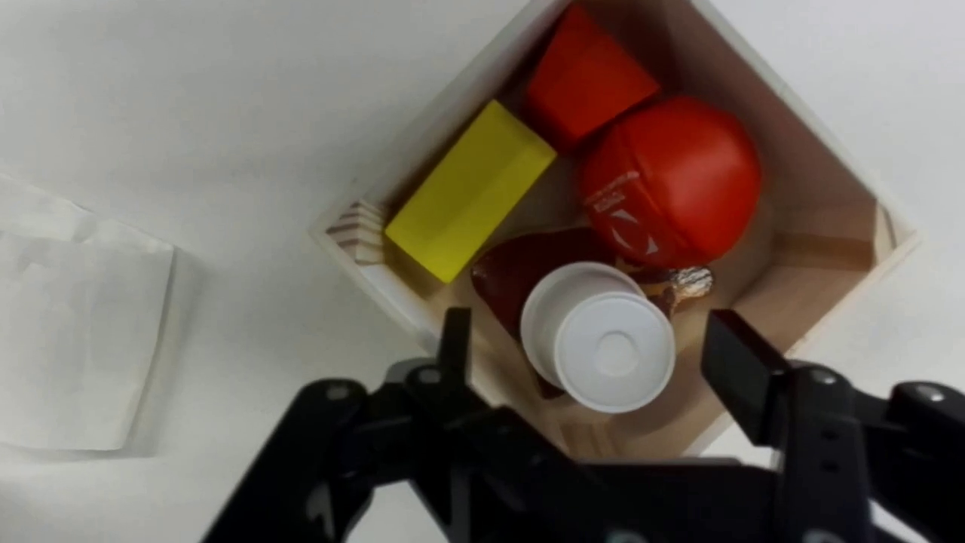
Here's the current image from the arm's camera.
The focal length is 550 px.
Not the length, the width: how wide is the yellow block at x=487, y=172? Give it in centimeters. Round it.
About 3 centimeters.

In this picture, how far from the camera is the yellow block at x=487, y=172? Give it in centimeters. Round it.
Roughly 19 centimeters.

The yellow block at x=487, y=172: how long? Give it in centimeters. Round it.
Probably 6 centimeters.

